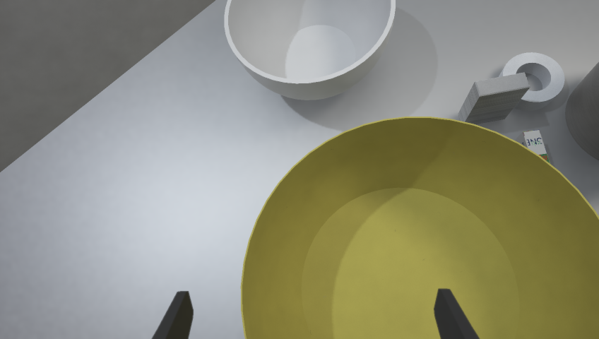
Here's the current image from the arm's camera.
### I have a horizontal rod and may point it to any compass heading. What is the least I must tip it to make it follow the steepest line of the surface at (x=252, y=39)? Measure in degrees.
63

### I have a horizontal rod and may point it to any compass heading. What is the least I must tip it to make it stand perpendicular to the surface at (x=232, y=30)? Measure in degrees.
4

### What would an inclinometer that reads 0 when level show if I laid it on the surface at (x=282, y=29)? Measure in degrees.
49

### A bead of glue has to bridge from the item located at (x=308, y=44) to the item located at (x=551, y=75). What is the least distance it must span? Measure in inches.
4.8

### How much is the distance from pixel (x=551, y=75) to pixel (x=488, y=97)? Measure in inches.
3.7

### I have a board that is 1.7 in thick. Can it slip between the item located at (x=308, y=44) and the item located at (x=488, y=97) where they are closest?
yes

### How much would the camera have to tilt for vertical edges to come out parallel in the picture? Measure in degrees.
70

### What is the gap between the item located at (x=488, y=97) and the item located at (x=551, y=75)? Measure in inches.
0.3

